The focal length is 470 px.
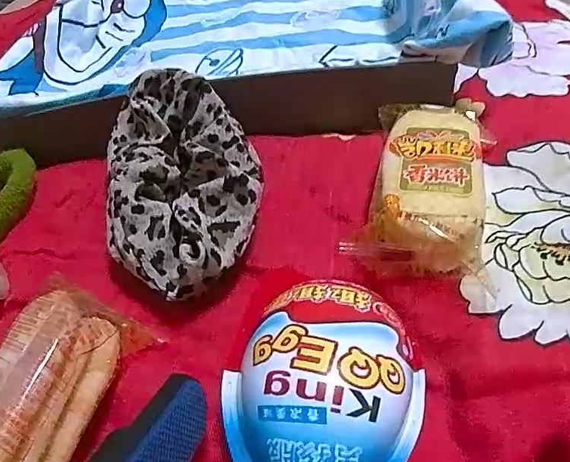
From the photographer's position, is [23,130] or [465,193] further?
[23,130]

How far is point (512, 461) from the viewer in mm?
107

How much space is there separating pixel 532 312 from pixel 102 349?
145 mm

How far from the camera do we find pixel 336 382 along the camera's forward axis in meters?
0.097

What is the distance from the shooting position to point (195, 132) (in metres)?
0.196

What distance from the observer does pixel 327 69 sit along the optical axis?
0.696 ft

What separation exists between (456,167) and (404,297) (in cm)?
5.3

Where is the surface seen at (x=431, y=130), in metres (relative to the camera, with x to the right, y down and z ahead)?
(0.059, -0.042, 0.183)

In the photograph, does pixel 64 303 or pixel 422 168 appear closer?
pixel 64 303

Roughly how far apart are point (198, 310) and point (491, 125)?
162 millimetres

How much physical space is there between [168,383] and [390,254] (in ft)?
0.278

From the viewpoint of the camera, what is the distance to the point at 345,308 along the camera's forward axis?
0.366ft

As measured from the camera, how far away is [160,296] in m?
0.158

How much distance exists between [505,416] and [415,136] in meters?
0.115

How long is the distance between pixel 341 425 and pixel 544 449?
0.214ft

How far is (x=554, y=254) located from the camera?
153 millimetres

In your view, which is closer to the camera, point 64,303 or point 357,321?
point 357,321

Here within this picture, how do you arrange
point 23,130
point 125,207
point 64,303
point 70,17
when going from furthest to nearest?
point 70,17 → point 23,130 → point 125,207 → point 64,303

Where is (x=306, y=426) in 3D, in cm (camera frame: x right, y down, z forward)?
(0.3, 4.1, 9.3)

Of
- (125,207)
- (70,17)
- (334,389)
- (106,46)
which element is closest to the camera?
(334,389)

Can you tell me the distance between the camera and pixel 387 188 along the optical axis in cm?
16.3

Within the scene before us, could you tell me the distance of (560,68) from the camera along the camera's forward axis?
9.60 inches

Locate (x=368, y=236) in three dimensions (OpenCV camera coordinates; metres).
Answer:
(0.029, 0.002, 0.160)
